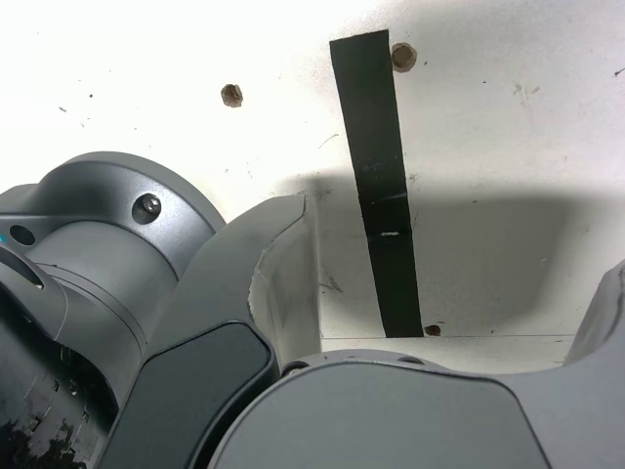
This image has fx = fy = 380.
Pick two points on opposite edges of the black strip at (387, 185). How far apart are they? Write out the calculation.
True size ≈ 1.9 cm
Endpoints: (357, 189), (405, 183)
Apparent size = √((405 - 357)² + (189 - 183)²) = 48 px
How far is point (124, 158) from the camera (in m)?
0.165
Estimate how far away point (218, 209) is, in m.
0.178
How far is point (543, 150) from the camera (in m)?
0.138
